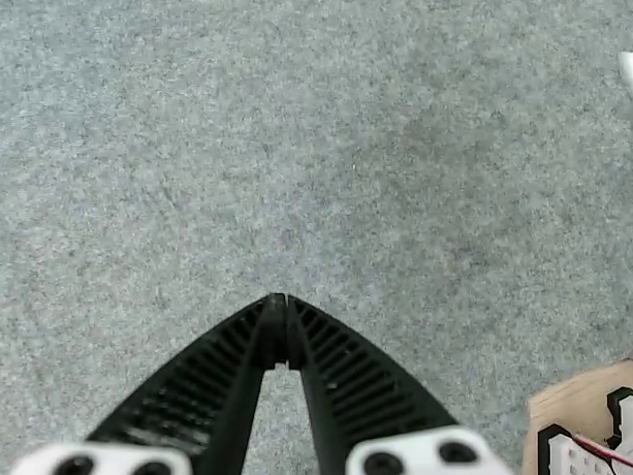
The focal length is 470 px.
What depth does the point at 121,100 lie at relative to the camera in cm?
35.8

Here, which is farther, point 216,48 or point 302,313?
point 216,48

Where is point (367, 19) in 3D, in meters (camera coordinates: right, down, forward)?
(0.040, -0.173, 0.372)

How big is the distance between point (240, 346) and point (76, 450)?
0.139ft

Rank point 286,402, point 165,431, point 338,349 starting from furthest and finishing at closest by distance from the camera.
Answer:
1. point 286,402
2. point 338,349
3. point 165,431

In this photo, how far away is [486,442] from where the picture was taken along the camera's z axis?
31.0cm

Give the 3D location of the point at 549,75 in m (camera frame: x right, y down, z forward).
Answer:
(0.177, -0.123, 0.362)

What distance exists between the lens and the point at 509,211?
1.118 feet

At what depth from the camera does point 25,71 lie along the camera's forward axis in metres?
0.363

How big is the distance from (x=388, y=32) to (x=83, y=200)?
0.266m

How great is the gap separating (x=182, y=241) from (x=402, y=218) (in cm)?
15.9

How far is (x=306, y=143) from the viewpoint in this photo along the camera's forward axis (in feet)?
1.154

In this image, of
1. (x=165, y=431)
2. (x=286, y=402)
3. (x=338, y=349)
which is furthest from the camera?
(x=286, y=402)

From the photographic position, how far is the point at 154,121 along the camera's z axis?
355 millimetres

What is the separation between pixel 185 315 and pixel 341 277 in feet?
0.368

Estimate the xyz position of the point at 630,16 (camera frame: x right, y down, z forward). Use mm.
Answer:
(248, -175, 372)

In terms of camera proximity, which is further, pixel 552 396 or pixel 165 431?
pixel 552 396

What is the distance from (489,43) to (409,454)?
1.201 feet

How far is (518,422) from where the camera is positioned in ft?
1.026

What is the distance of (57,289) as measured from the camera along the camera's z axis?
32.9 centimetres

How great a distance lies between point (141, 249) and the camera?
335 mm

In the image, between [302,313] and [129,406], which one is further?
[302,313]

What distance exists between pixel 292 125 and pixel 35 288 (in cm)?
21.9
